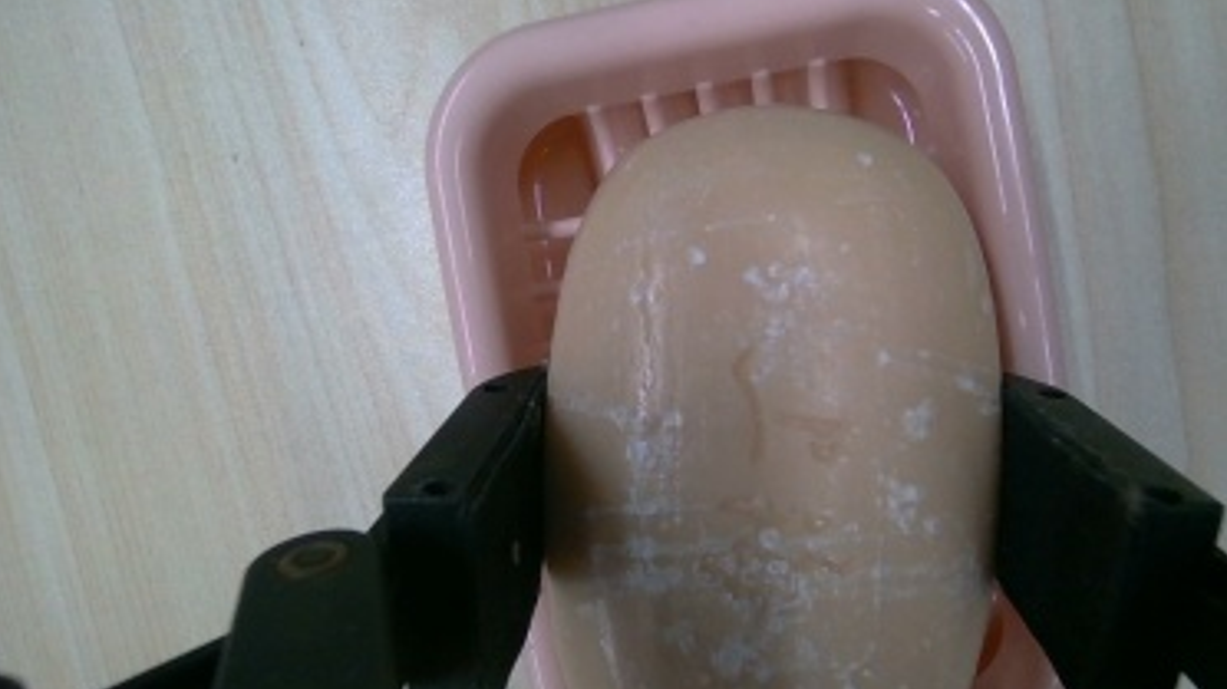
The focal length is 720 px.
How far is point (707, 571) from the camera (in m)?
0.070
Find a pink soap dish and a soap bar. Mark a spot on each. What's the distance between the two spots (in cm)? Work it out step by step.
Pink soap dish: pixel (869, 41), depth ≈ 10.1 cm
Soap bar: pixel (773, 397), depth ≈ 7.1 cm
Difference across the image ≈ 5.2 cm
Depth difference = 10.1 − 7.1 = 3.0 cm
Total distance = √(difference across the image² + depth difference²) = √(5.2² + 3.0²) = 6.0 cm
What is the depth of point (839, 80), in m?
0.105
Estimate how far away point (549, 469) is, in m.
0.081
